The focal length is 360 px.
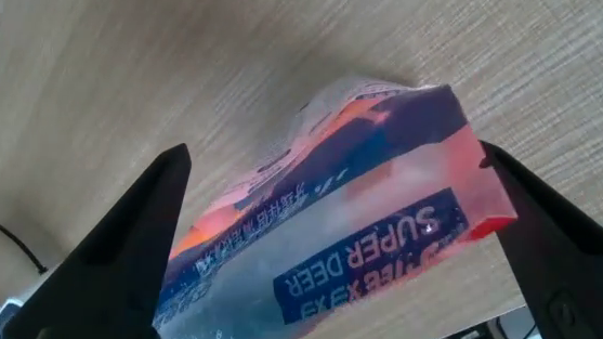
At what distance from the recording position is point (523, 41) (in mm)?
190

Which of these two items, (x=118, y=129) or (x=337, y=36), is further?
(x=118, y=129)

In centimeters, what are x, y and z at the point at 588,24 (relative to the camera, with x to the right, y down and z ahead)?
(14.6, -7.4, 18.0)

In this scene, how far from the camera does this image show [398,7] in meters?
0.205

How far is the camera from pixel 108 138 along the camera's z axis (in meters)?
0.307

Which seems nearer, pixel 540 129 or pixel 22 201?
pixel 540 129

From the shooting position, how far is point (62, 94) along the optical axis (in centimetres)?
30.9

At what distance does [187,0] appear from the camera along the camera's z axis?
0.802ft

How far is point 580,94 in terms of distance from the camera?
18.9cm

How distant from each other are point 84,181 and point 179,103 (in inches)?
5.63

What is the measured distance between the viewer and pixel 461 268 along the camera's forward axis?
23.9cm

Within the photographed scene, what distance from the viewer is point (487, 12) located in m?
0.191

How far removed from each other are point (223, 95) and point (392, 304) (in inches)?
7.88

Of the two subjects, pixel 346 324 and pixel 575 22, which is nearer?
pixel 575 22

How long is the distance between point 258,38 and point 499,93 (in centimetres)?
15.3

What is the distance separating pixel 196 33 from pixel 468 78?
0.597ft

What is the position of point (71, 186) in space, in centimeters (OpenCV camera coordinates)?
(-22.5, 1.7, 34.2)
